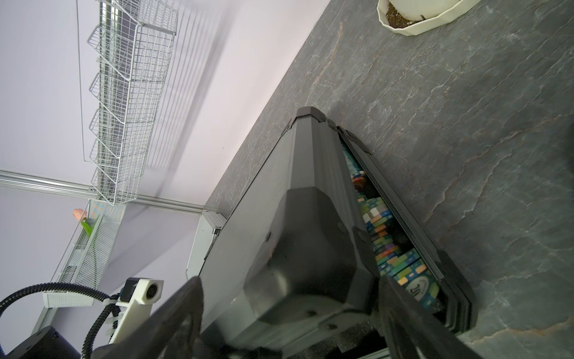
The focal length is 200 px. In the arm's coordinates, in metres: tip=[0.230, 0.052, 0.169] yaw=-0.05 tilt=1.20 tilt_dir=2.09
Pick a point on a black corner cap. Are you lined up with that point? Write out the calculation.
Black corner cap: at (301, 271)
Spot straight below the gripper: (289, 289)
Error right in the image ≈ 0.017 m
Error up in the image ≈ 0.007 m
Image right, in the arm's axes = (cos(yaw), sin(yaw)) = (cos(-0.05), sin(-0.05)) = (0.999, -0.050)
Image up, in the arm's axes = (-sin(yaw), cos(yaw)) = (0.050, 0.999)
Move = error right × image right + error up × image up = 0.017 × (0.999, -0.050) + 0.007 × (0.050, 0.999) = (0.017, 0.006) m
New position = tip + move = (0.230, 0.052) + (0.017, 0.006) = (0.247, 0.058) m
Distance to move = √(0.017² + 0.006²) = 0.018 m
Lined up (within 0.02 m)? 0.018 < 0.02, so yes
